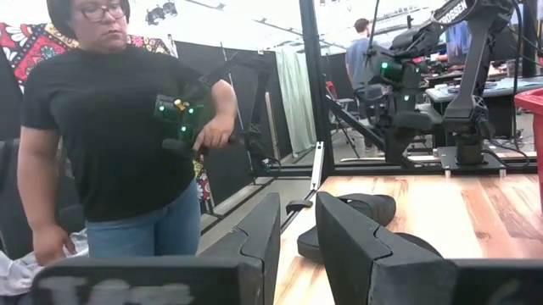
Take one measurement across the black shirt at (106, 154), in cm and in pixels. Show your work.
Physical size ≈ 44.7 cm
Endpoints: (103, 220), (113, 55)
Size in the image = √((113 − 103)² + (220 − 55)²) = 165 px
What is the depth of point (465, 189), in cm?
59.7
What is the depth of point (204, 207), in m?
2.970
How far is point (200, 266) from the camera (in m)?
0.035
